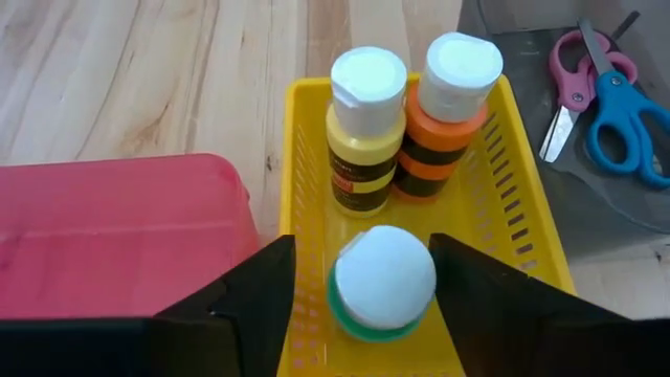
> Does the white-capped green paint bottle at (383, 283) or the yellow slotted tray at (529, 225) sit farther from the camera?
The yellow slotted tray is farther.
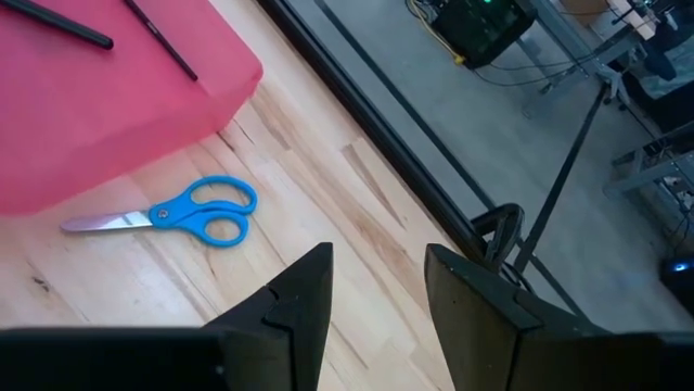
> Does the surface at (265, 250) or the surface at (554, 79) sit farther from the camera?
The surface at (554, 79) is farther.
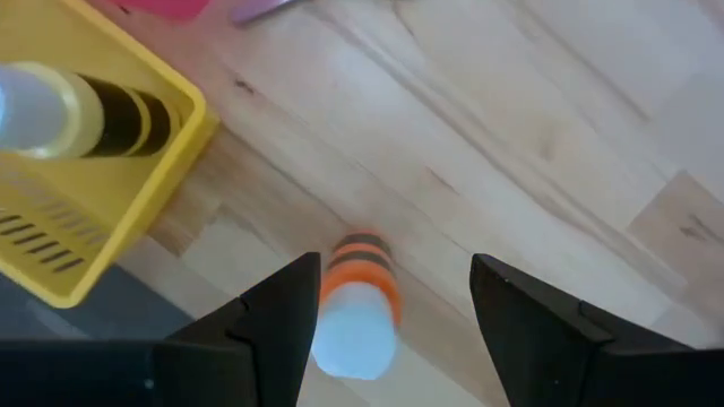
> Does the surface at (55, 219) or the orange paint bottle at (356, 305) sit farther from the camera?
The surface at (55, 219) is farther.
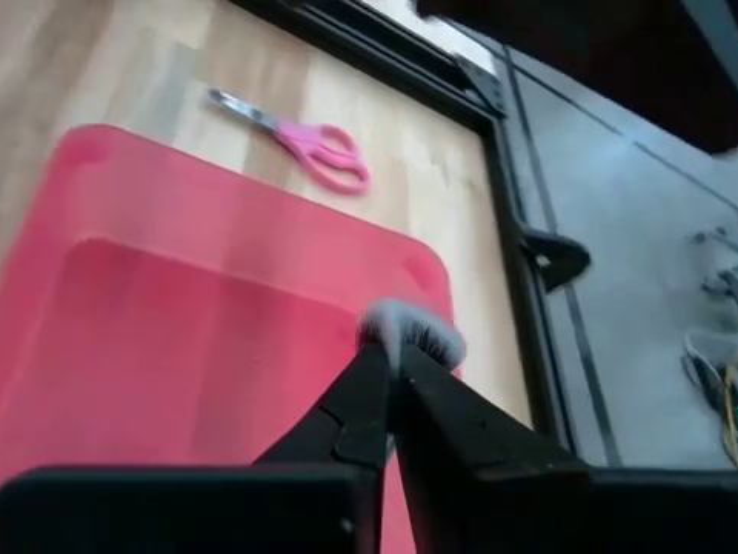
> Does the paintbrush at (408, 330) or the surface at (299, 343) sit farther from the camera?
The surface at (299, 343) is farther.
